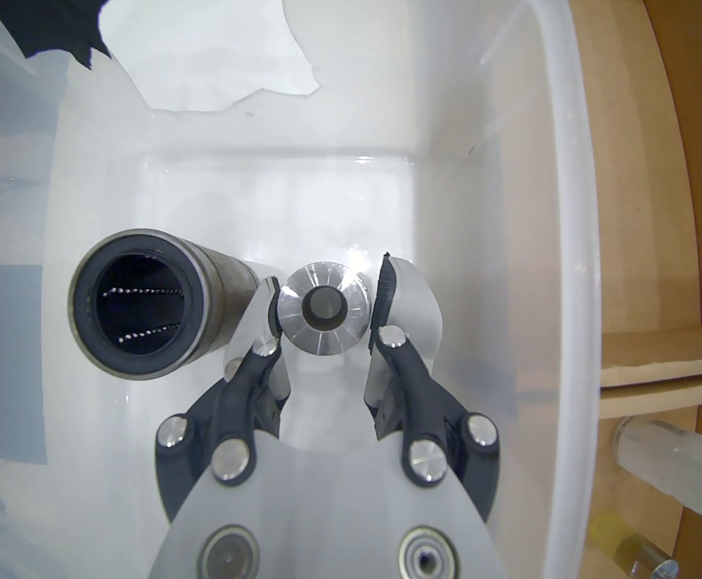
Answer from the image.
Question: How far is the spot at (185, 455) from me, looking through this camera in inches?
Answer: Approximately 2.5 in.

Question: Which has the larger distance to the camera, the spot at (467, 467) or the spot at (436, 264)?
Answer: The spot at (436, 264).

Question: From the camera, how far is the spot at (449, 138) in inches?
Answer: Approximately 4.9 in.

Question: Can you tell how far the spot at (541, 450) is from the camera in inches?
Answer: Approximately 2.6 in.

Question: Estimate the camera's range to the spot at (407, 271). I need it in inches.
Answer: Approximately 4.3 in.

